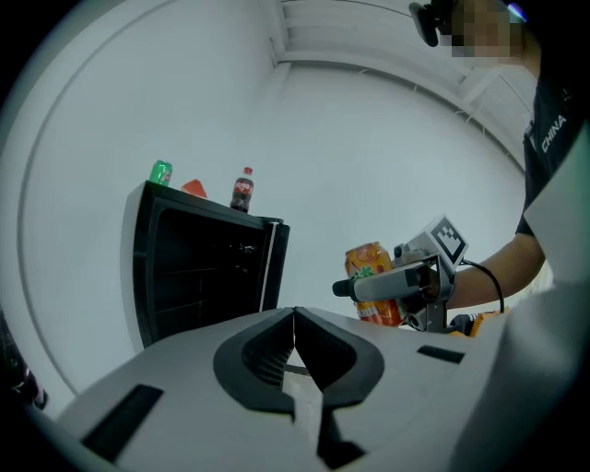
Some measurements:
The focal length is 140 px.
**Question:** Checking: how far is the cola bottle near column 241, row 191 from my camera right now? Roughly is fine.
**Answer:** 42 cm.

